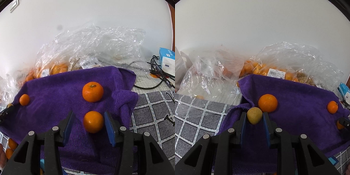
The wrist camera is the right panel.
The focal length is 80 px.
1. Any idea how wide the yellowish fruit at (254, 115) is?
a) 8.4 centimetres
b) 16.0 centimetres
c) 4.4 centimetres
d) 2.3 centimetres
d
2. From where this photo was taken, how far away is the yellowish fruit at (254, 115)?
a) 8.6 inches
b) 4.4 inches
b
